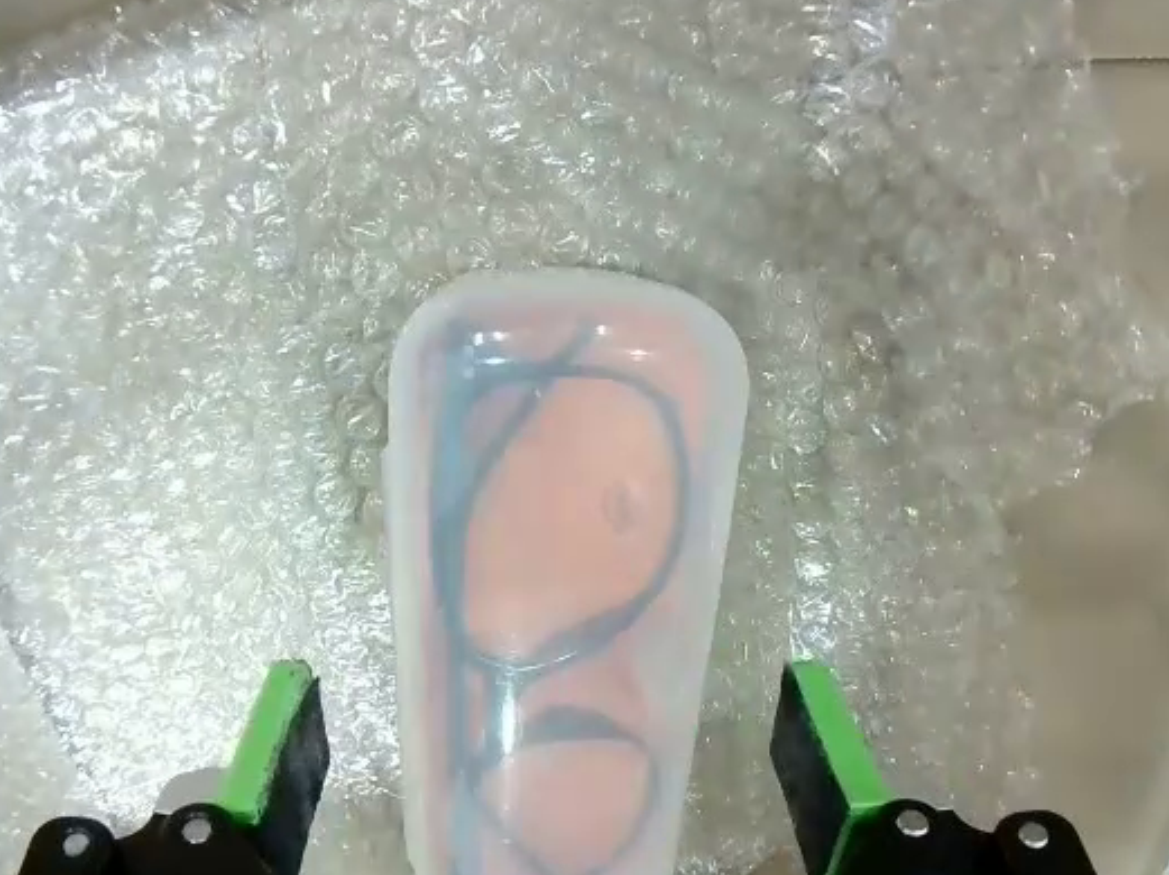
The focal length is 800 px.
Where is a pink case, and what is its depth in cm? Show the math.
Location: (566, 629)
Opposite edges: (393, 599), (711, 638)
Apparent span = √((711 - 393)² + (638 - 599)²) = 320 px
True span ≈ 6.2 cm
Depth = focal length · true span / apparent span = 800 · 6.2 / 320 = 15.5 cm
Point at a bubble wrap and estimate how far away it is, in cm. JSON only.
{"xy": [905, 247], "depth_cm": 12.5}
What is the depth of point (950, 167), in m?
0.112
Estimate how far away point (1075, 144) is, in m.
0.091
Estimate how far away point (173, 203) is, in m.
0.129
